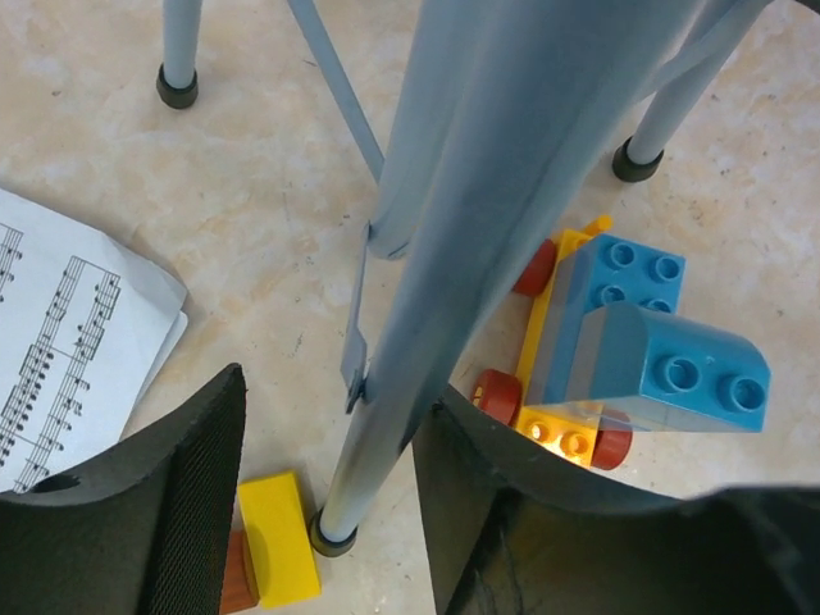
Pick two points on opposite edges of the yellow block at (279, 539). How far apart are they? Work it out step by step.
Actual size ≈ 2.4 cm
Opposite edges: (249, 546), (307, 533)
Apparent size = √((307 - 249)² + (546 - 533)²) = 59 px
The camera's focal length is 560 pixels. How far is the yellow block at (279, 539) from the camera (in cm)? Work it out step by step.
Distance from the camera = focal length × actual size / apparent size = 560 × 2.4 / 59 = 22.8 cm
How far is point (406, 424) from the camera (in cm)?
11.5
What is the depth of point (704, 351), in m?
0.140
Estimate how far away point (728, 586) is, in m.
0.036
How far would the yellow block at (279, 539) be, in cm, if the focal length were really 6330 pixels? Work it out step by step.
Distance from the camera = focal length × actual size / apparent size = 6330 × 2.4 / 59 = 257.5 cm
